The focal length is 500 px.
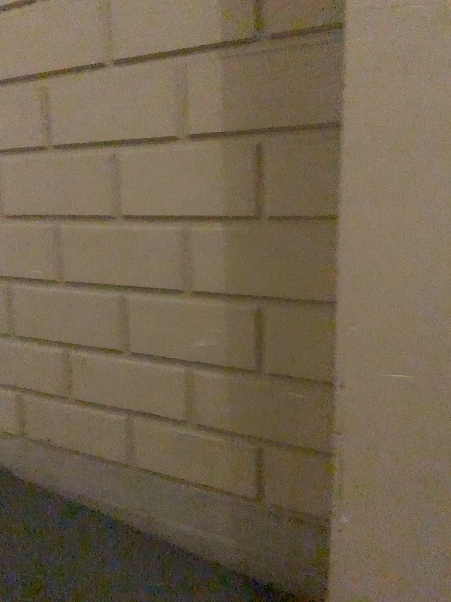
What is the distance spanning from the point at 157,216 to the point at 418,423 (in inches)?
46.3

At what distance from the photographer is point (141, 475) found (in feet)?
7.25

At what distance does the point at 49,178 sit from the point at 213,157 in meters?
0.81

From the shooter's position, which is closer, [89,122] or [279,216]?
[279,216]

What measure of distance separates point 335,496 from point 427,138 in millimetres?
982

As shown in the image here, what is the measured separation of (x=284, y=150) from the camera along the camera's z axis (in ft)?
5.40

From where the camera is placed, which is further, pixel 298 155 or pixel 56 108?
pixel 56 108

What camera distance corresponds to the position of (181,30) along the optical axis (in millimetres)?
1729

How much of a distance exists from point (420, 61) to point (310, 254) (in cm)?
69

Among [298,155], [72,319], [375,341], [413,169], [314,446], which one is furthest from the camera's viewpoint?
[72,319]

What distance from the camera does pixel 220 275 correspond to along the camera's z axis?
1841 millimetres

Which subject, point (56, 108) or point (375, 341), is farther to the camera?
point (56, 108)

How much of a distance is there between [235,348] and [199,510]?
750mm

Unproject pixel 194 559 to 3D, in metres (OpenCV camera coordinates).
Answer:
(-0.12, 1.09, 2.05)

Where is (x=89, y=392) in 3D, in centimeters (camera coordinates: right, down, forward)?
(-61, 45, 226)

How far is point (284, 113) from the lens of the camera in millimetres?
1623

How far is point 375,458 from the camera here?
1.34m

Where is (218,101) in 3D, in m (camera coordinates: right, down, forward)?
(-0.02, -0.67, 1.72)

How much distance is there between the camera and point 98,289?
2.13 meters

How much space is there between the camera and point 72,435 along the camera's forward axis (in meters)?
2.37

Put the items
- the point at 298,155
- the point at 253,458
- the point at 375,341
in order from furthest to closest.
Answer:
the point at 253,458
the point at 298,155
the point at 375,341

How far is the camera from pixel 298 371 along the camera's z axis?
1766 mm

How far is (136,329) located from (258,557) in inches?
40.5
